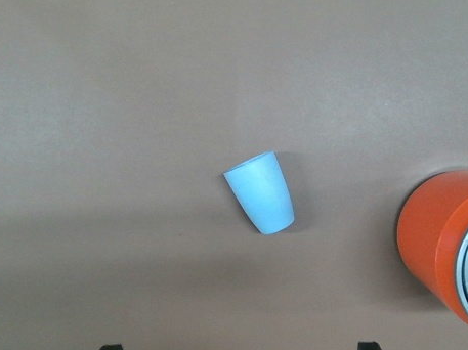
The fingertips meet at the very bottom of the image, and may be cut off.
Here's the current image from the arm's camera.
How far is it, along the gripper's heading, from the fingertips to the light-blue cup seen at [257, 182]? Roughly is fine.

38 centimeters

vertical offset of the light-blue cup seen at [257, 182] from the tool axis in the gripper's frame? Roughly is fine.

Up: 5 centimeters

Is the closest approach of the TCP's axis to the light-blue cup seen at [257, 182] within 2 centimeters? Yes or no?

No

